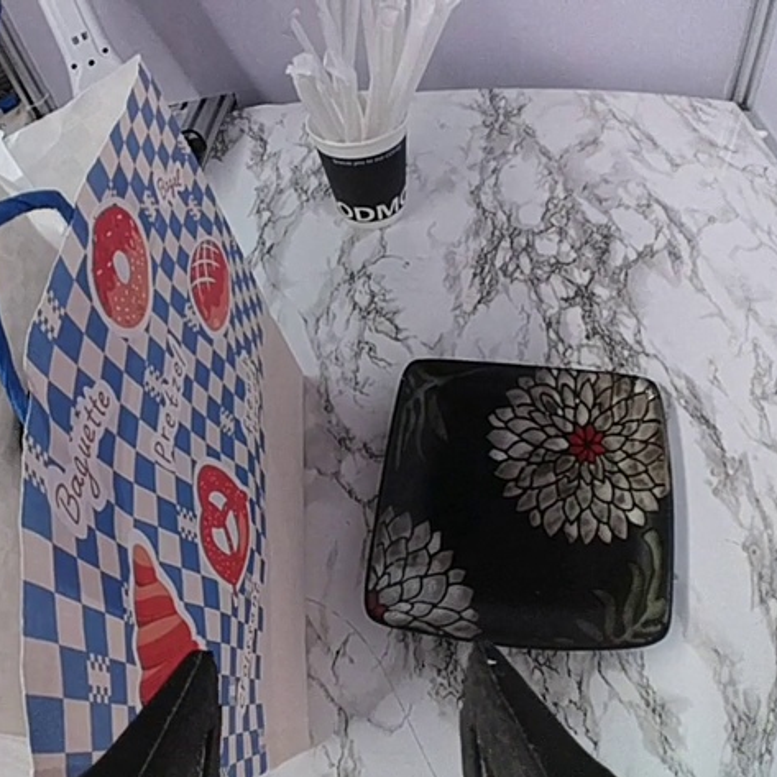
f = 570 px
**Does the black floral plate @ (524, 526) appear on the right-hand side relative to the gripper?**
yes

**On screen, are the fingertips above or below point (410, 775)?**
above

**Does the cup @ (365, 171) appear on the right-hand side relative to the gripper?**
yes

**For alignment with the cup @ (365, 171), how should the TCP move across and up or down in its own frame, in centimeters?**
right 2.7 cm, up 5.5 cm

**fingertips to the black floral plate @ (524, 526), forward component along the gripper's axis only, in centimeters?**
21.1 cm

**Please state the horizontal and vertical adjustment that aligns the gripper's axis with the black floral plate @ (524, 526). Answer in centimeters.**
right 12.3 cm, down 14.3 cm

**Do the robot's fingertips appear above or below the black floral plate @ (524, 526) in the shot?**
below

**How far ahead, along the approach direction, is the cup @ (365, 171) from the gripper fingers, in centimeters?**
42.5 cm

